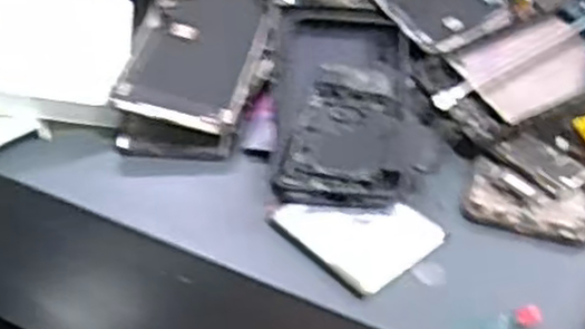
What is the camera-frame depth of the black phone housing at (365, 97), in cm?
49.3
